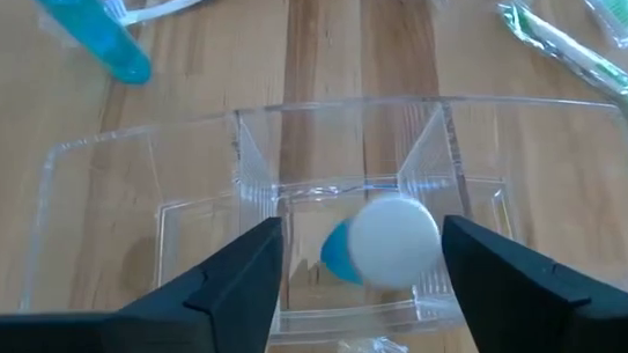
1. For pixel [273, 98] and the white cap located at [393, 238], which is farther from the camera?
pixel [273, 98]
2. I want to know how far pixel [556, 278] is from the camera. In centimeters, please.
6.7 centimeters
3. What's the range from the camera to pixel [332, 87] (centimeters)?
20.6 centimeters
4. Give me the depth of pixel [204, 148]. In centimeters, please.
19.7 centimeters
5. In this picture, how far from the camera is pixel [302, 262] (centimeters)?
17.8 centimeters
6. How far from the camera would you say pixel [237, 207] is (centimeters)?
18.8 centimeters
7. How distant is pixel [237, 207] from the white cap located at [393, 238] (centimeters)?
11.8 centimeters
